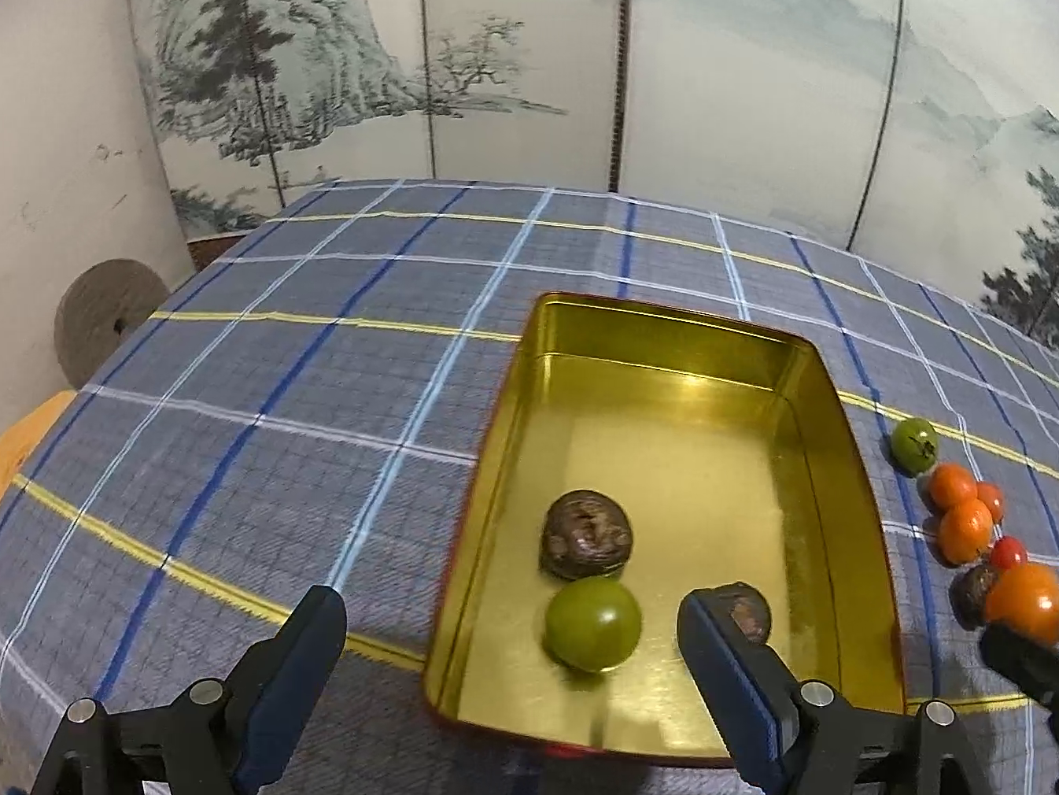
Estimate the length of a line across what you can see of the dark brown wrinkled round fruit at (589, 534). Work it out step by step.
Real size ≈ 3.8 cm
Endpoints: (542, 534), (632, 534)
Apparent size = 632 − 542 = 90 px
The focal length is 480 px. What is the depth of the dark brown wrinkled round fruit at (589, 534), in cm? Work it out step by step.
Depth = focal length × real size ÷ apparent size = 480 × 3.8 ÷ 90 = 20.3 cm
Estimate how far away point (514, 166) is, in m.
0.90
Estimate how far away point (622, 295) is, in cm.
36.3
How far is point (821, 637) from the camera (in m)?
0.18
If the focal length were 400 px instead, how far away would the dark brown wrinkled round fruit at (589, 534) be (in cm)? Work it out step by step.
Depth = focal length × real size ÷ apparent size = 400 × 3.8 ÷ 90 = 16.9 cm
